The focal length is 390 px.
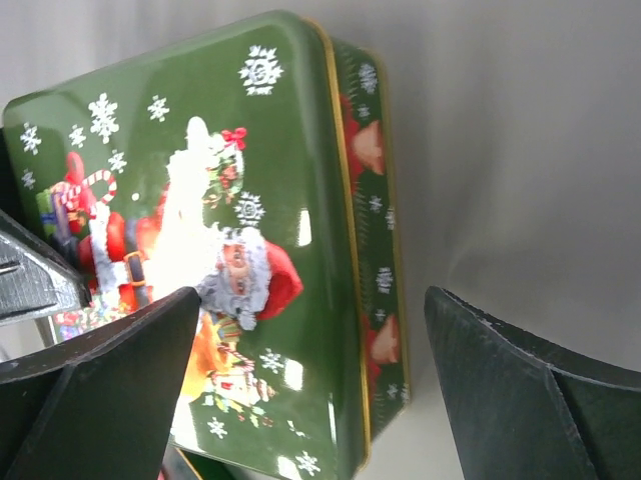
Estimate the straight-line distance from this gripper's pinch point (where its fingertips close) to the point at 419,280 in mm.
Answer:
48

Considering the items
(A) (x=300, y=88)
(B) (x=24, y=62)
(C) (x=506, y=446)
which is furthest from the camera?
(B) (x=24, y=62)

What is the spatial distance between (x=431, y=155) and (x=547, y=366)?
9.7 cm

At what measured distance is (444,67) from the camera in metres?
0.14

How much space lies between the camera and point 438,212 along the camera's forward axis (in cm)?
15.5

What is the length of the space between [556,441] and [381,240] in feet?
0.30

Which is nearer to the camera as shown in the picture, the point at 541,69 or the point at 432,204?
the point at 541,69

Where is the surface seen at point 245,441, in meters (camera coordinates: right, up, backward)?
(-0.030, -0.082, -0.163)

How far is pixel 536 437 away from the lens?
74 millimetres

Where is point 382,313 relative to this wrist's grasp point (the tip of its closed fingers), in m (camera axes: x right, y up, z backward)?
(0.028, -0.007, -0.002)

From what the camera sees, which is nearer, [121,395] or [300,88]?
[121,395]

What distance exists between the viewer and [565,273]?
13.1 centimetres

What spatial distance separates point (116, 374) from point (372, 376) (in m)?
0.09

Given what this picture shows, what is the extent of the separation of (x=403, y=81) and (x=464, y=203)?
2.13 inches

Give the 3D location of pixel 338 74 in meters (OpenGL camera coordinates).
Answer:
(0.006, 0.055, -0.127)

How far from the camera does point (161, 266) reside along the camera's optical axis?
0.17 m

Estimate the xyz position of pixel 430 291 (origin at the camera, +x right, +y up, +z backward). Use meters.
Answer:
(0.041, -0.018, -0.145)

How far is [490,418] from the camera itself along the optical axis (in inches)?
3.71

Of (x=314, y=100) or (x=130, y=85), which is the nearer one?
(x=314, y=100)

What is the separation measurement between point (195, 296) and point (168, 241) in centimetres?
3.2

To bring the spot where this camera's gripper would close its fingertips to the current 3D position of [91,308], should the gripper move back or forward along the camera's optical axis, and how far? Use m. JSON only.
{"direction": "forward", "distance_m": 0.041}

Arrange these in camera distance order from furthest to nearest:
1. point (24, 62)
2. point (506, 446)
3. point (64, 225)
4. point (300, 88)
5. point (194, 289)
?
1. point (24, 62)
2. point (64, 225)
3. point (194, 289)
4. point (300, 88)
5. point (506, 446)

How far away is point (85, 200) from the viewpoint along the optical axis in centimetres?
18.6

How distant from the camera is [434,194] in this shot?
15.5cm

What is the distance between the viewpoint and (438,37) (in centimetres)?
14.5

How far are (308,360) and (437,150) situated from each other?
0.09 meters

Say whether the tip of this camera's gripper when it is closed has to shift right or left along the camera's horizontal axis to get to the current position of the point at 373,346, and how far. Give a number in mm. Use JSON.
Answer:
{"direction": "right", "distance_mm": 24}
